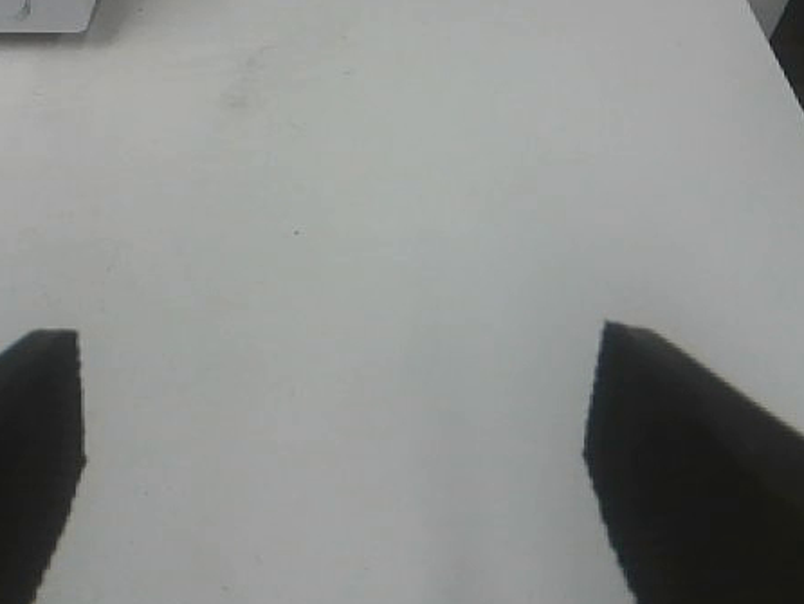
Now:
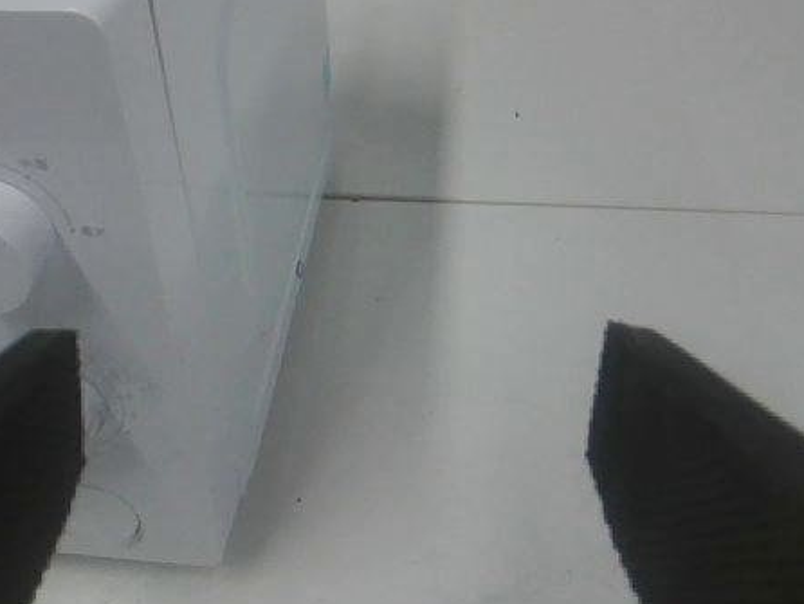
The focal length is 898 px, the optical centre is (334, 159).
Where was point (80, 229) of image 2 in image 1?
out of view
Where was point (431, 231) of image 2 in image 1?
out of view
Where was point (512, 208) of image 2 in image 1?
out of view
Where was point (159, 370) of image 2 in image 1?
out of view
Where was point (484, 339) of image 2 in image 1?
out of view
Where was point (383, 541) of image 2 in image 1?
[199, 28]
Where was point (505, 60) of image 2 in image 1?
out of view
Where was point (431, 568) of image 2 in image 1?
[231, 38]
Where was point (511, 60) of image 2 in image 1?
out of view
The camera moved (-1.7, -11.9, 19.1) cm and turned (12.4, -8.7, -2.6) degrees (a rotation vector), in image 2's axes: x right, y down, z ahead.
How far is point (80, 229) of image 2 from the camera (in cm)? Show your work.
Match in image 1: out of view, so can't triangulate
Depth by eye ≈ 25.9 cm
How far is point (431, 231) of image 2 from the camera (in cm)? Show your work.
Match in image 1: out of view, so can't triangulate
Depth by eye ≈ 53.4 cm
